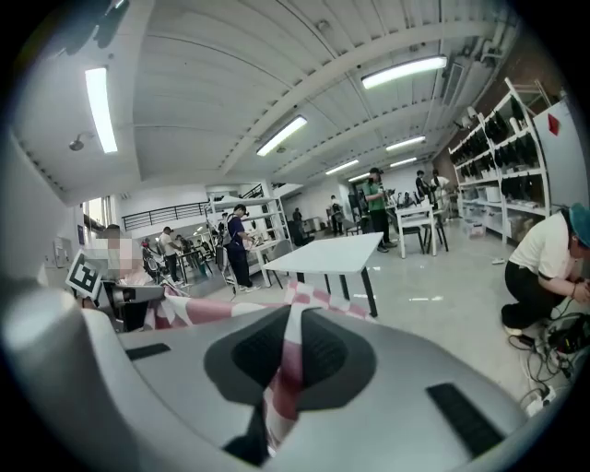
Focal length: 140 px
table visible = Yes.
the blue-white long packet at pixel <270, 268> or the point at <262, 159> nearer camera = Not in view.
